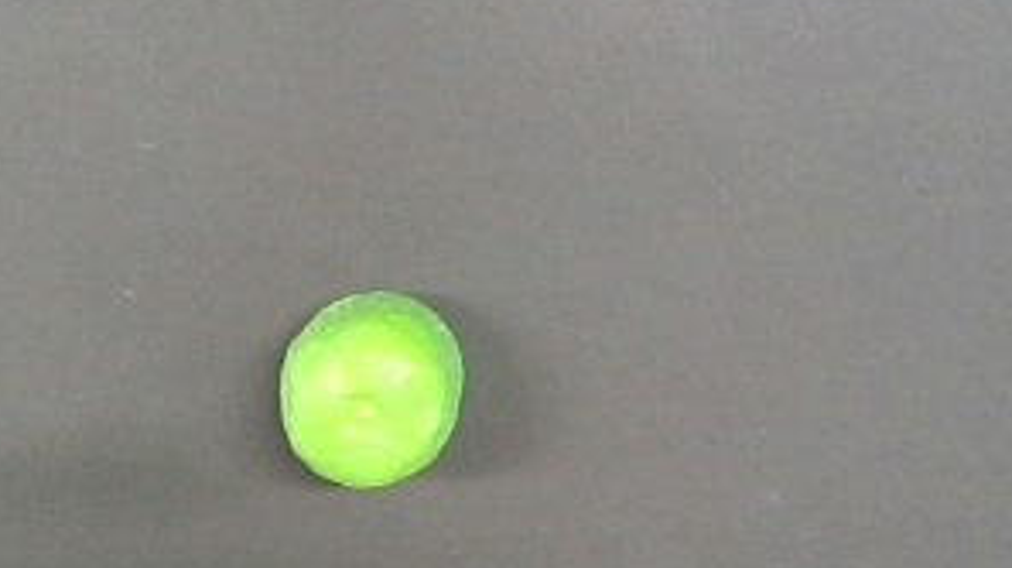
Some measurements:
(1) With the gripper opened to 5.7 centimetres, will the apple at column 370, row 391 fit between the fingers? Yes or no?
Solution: No.
